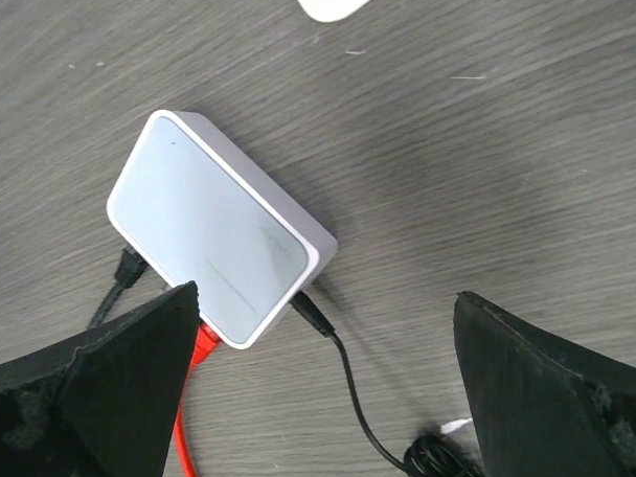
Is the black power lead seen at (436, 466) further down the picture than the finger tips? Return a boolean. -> true
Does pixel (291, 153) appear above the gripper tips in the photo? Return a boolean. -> true
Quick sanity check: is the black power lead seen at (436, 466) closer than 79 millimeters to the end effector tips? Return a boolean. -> false
